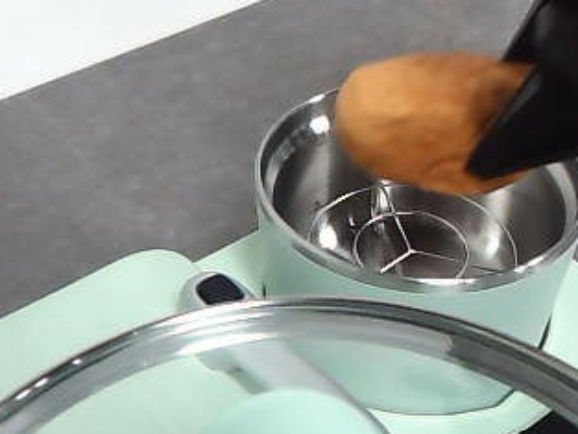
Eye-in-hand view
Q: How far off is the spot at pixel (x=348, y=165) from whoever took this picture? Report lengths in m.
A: 0.438 m
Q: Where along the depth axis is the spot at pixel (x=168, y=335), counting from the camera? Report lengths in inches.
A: 7.5 in
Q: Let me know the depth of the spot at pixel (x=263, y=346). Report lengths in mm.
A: 198 mm
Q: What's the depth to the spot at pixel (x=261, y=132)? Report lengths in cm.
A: 66.6 cm
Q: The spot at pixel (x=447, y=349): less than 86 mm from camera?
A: no
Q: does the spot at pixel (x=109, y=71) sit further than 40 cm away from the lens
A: yes
